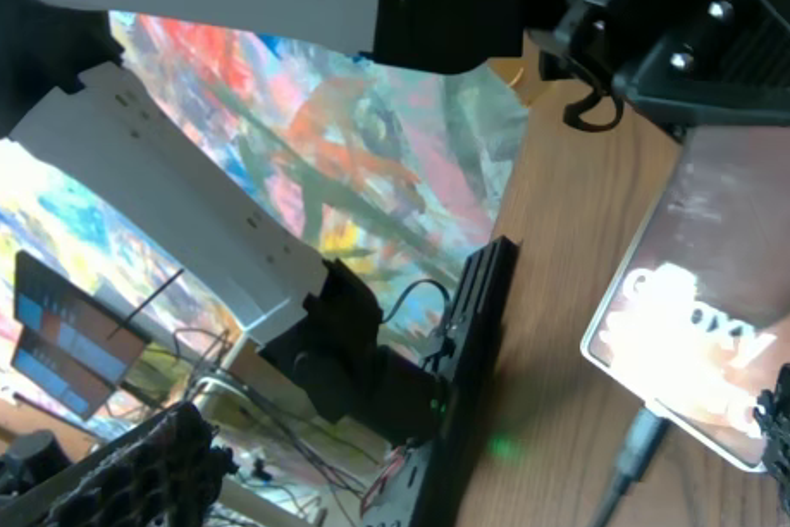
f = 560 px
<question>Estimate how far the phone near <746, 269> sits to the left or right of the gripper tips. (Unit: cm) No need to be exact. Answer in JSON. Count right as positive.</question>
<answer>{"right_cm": 8}</answer>
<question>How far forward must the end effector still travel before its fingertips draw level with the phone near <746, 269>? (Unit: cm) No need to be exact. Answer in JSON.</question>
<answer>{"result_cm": 7}</answer>
